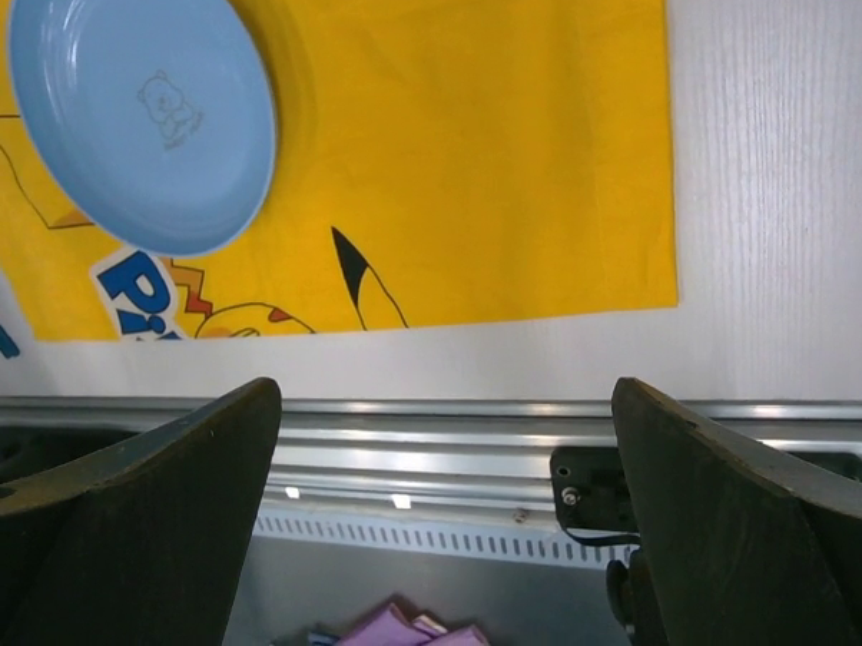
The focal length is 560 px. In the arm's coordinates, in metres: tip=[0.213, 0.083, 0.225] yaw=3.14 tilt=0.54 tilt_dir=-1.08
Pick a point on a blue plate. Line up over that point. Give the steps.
Blue plate: pixel (141, 86)
Spot straight below the gripper: (545, 208)
Offset right in the picture ≈ -0.275 m
Offset up in the picture ≈ 0.065 m
Picture right, in the arm's axes = (cos(yaw), sin(yaw)) = (cos(3.14), sin(3.14)) = (-1.000, 0.002)
Picture up, in the arm's axes = (-sin(yaw), cos(yaw)) = (-0.002, -1.000)
Move = offset right × picture right + offset up × picture up = -0.275 × (-1.000, 0.002) + 0.065 × (-0.002, -1.000) = (0.275, -0.066) m
Target = tip + move = (0.213, 0.083) + (0.275, -0.066) = (0.488, 0.017) m
Distance to move = √(0.275² + (-0.066)²) = 0.283 m
Lined up before the move (within 0.02 m)? 0.283 ≥ 0.02, so no
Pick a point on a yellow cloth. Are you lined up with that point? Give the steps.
Yellow cloth: pixel (476, 158)
Spot straight below the gripper: (545, 208)
Offset right in the picture ≈ -0.044 m
Offset up in the picture ≈ 0.027 m
Picture right, in the arm's axes = (cos(yaw), sin(yaw)) = (cos(3.14), sin(3.14)) = (-1.000, 0.002)
Picture up, in the arm's axes = (-sin(yaw), cos(yaw)) = (-0.002, -1.000)
Move = offset right × picture right + offset up × picture up = -0.044 × (-1.000, 0.002) + 0.027 × (-0.002, -1.000) = (0.044, -0.027) m
Target = tip + move = (0.213, 0.083) + (0.044, -0.027) = (0.257, 0.056) m
Distance to move = √(0.044² + (-0.027)²) = 0.052 m
Lined up (within 0.02 m)? 0.052 ≥ 0.02, so no
